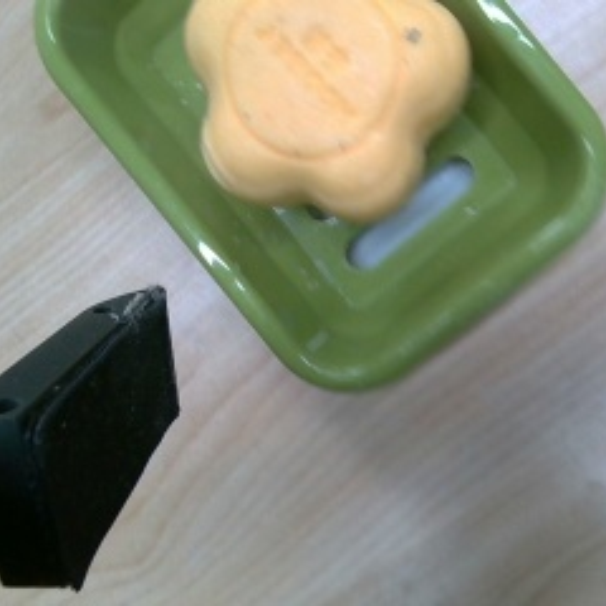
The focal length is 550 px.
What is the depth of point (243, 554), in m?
0.183
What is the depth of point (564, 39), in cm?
14.9
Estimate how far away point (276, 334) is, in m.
0.131
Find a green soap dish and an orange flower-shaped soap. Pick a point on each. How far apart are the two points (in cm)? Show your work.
Green soap dish: pixel (541, 140), depth ≈ 13.3 cm
Orange flower-shaped soap: pixel (324, 87), depth ≈ 11.1 cm
Offset across the image ≈ 5.1 cm
Depth offset = 13.3 − 11.1 = 2.2 cm
Distance = √(offset across the image² + depth offset²) = √(5.1² + 2.2²) = 5.6 cm
